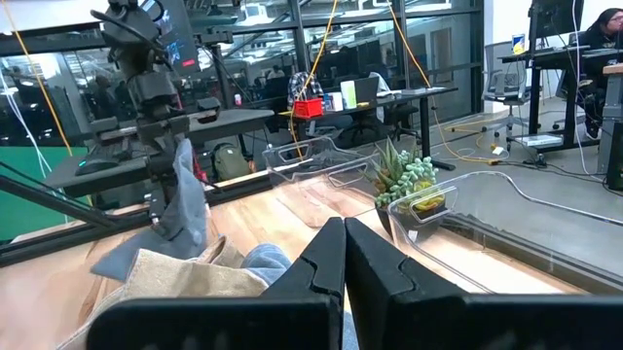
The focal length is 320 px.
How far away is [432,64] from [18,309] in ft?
16.241

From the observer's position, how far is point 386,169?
480mm

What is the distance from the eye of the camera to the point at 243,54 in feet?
12.376

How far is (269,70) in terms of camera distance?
3862mm

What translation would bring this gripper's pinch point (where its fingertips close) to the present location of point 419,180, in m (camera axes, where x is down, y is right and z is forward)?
(-0.011, 0.135, 0.345)

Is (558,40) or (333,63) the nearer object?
(558,40)

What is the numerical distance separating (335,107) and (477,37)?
3.357 metres

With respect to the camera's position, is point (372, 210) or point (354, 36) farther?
point (354, 36)

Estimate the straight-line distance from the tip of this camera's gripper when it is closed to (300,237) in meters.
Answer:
0.430

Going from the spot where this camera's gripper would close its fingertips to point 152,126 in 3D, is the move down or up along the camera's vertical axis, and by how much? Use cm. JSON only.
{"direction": "up", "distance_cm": 9.1}

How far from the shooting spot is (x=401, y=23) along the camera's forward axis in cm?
413.5

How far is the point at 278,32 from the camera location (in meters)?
3.830

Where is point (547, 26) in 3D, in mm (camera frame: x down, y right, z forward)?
(-1370, 2115, 2874)

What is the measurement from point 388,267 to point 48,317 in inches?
21.27

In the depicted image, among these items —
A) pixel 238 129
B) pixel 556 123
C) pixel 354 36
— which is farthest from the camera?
pixel 354 36

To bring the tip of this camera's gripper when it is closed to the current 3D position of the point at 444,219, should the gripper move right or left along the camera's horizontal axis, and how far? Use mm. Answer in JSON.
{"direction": "right", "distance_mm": 173}

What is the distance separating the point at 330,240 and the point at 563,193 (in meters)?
2.981

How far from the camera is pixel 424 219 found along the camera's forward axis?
17.05 inches

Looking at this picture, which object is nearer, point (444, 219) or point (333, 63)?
point (444, 219)

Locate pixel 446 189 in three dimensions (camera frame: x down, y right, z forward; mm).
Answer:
(18, 174, 425)

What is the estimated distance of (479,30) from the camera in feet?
15.374

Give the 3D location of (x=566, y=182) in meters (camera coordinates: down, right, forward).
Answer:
(0.056, 2.038, 2.564)

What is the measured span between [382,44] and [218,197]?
4.067 m

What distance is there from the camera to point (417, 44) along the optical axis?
442.2 centimetres

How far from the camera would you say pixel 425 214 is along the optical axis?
43.3 centimetres

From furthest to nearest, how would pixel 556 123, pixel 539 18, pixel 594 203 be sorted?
pixel 556 123 → pixel 539 18 → pixel 594 203

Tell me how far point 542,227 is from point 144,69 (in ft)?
7.685
